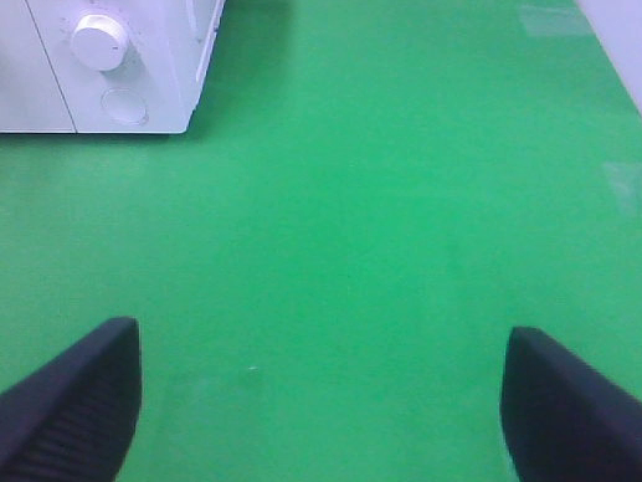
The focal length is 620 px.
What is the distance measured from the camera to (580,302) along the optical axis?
424mm

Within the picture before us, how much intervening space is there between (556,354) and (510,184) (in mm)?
408

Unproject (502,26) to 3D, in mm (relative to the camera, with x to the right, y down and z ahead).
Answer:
(188, -222, 633)

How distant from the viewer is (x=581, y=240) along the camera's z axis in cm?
45.8

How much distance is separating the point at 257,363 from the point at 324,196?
0.489 ft

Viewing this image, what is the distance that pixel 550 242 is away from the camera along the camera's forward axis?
1.497 feet

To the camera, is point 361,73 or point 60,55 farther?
point 361,73

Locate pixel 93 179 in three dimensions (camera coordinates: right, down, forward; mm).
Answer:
(-181, -49, 498)

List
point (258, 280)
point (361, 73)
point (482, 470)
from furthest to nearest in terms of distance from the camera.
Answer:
point (361, 73) > point (258, 280) > point (482, 470)

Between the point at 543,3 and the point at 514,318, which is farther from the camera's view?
the point at 543,3

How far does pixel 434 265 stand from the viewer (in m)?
0.44

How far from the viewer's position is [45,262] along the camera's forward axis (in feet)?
1.46

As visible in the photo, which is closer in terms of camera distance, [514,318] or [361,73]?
[514,318]

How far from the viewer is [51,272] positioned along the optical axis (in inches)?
17.34

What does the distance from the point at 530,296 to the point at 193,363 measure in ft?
0.75

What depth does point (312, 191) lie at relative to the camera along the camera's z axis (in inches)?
19.22

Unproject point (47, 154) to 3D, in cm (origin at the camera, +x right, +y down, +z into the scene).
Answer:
(-22.5, -7.2, 51.6)

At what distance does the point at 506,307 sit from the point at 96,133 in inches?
13.75

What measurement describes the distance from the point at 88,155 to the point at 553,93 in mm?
414

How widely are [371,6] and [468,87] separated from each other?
0.16m

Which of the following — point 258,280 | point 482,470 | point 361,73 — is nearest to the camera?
point 482,470

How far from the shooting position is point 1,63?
0.46 meters

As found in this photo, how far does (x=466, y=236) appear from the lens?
0.46 metres
